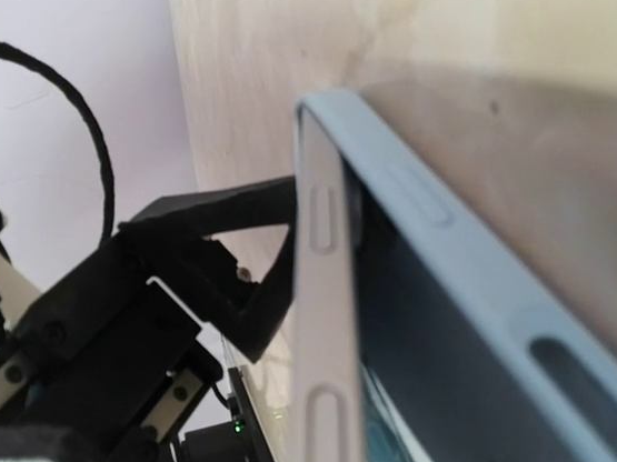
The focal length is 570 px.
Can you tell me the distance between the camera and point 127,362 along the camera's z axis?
0.589 feet

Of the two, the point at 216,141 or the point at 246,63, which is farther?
the point at 216,141

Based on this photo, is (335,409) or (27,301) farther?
(27,301)

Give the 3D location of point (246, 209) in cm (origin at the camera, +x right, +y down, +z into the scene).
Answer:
(-1.8, -0.6, 16.3)

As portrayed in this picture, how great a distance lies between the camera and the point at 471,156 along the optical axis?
8.6 centimetres

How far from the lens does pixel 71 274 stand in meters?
0.174

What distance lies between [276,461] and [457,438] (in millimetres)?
391

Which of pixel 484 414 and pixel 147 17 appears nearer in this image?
pixel 484 414

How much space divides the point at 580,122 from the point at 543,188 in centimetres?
1.2

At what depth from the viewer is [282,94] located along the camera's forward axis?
0.614ft

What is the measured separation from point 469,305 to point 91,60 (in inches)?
23.04

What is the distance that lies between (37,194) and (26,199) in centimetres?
1.4

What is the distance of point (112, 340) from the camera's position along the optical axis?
0.180m

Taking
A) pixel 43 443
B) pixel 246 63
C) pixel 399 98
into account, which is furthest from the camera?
pixel 246 63

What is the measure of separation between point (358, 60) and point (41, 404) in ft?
0.431

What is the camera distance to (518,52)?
70 millimetres

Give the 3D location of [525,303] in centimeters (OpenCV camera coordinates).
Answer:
(2.6, 0.9, 6.4)

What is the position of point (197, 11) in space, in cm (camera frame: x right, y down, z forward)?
(-7.2, -14.1, 34.8)

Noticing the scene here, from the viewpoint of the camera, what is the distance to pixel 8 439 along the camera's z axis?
86 millimetres

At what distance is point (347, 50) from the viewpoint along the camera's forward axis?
12.5 centimetres

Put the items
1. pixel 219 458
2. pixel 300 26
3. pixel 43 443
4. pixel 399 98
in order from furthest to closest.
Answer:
pixel 219 458, pixel 300 26, pixel 399 98, pixel 43 443

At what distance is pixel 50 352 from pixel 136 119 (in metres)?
0.477

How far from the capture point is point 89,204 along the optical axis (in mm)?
613
